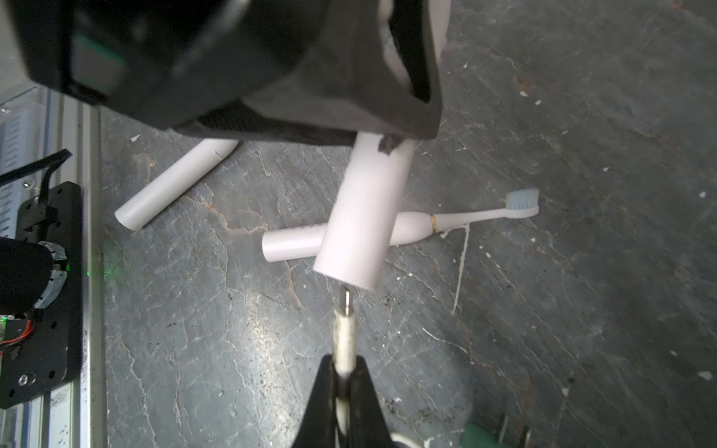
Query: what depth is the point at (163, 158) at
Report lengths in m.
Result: About 0.277 metres
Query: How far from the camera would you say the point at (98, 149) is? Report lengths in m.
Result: About 0.302 metres
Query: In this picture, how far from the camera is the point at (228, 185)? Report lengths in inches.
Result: About 9.9 inches
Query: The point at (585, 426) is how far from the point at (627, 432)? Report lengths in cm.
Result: About 2.1 centimetres
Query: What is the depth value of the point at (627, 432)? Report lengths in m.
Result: About 0.150 metres
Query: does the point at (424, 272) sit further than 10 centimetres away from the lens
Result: Yes
